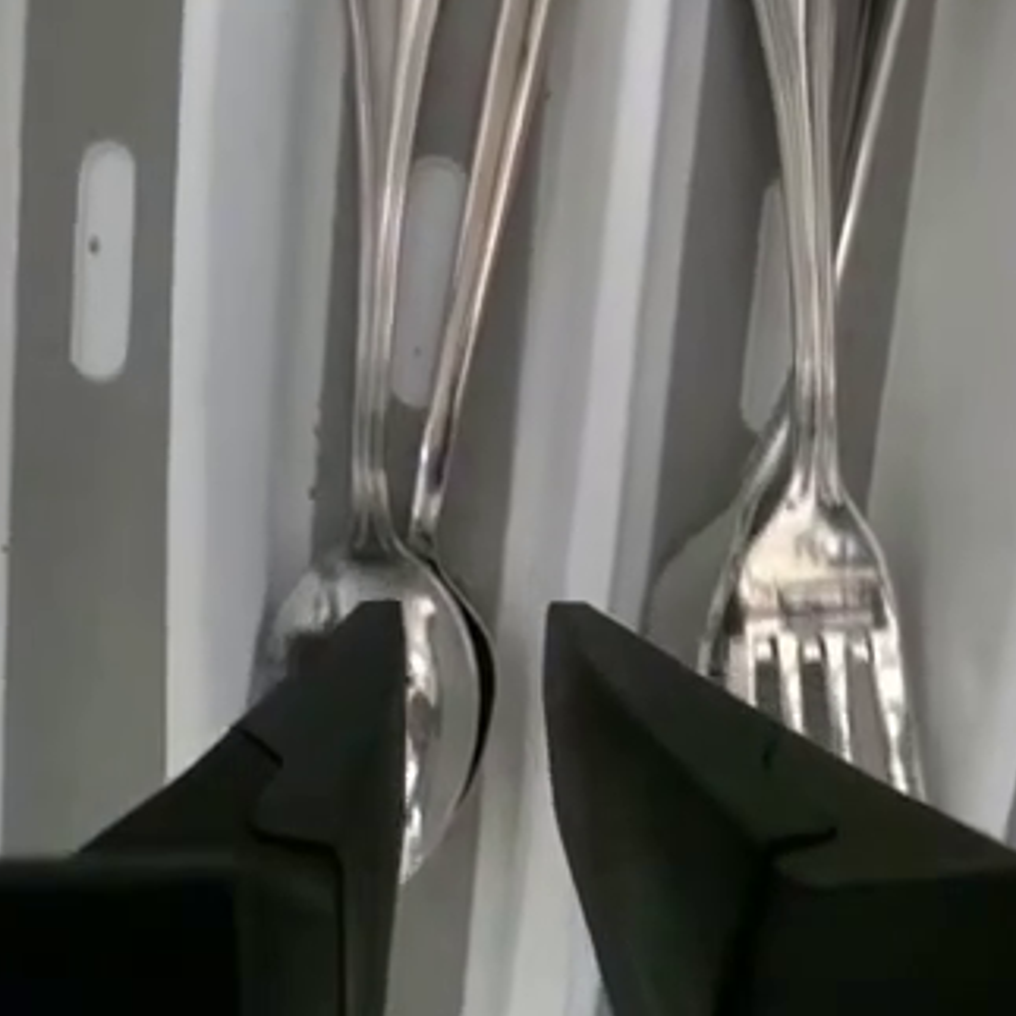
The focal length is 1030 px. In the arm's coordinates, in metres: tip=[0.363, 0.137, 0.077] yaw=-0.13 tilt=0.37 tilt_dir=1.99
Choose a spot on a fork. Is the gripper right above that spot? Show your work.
Fork: pixel (806, 614)
Going straight down, the gripper lands at: (517, 574)
Gap right in the picture ≈ 0.044 m
Gap up in the picture ≈ -0.003 m
Picture right, in the arm's axes = (cos(yaw), sin(yaw)) = (cos(-0.13), sin(-0.13)) = (0.992, -0.130)
Picture up, in the arm's axes = (-sin(yaw), cos(yaw)) = (0.130, 0.992)
Move = gap right × picture right + gap up × picture up = 0.044 × (0.992, -0.130) + (-0.003) × (0.130, 0.992) = (0.043, -0.009) m
Goal = tip + move = (0.363, 0.137) + (0.043, -0.009) = (0.406, 0.128) m
Length of the move = √(0.043² + (-0.009)²) = 0.044 m
Lined up (within 0.02 m)? 0.044 ≥ 0.02, so no
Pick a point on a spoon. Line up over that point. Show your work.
Spoon: pixel (366, 570)
Going straight down, the gripper lands at: (517, 574)
Gap right in the picture ≈ -0.025 m
Gap up in the picture ≈ 0.001 m
Picture right, in the arm's axes = (cos(yaw), sin(yaw)) = (cos(-0.13), sin(-0.13)) = (0.992, -0.130)
Picture up, in the arm's axes = (-sin(yaw), cos(yaw)) = (0.130, 0.992)
Move = gap right × picture right + gap up × picture up = -0.025 × (0.992, -0.130) + 0.001 × (0.130, 0.992) = (-0.025, 0.004) m
Goal = tip + move = (0.363, 0.137) + (-0.025, 0.004) = (0.338, 0.141) m
Length of the move = √((-0.025)² + 0.004²) = 0.025 m
Lined up before the move (within 0.02 m)? 0.025 ≥ 0.02, so no
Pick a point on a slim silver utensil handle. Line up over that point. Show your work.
Slim silver utensil handle: pixel (479, 215)
Going straight down, the gripper lands at: (517, 574)
Gap right in the picture ≈ -0.007 m
Gap up in the picture ≈ 0.060 m
Picture right, in the arm's axes = (cos(yaw), sin(yaw)) = (cos(-0.13), sin(-0.13)) = (0.992, -0.130)
Picture up, in the arm's axes = (-sin(yaw), cos(yaw)) = (0.130, 0.992)
Move = gap right × picture right + gap up × picture up = -0.007 × (0.992, -0.130) + 0.060 × (0.130, 0.992) = (0.001, 0.060) m
Goal = tip + move = (0.363, 0.137) + (0.001, 0.060) = (0.364, 0.197) m
Length of the move = √(0.001² + 0.060²) = 0.060 m
Lined up before the move (within 0.02 m)? 0.060 ≥ 0.02, so no
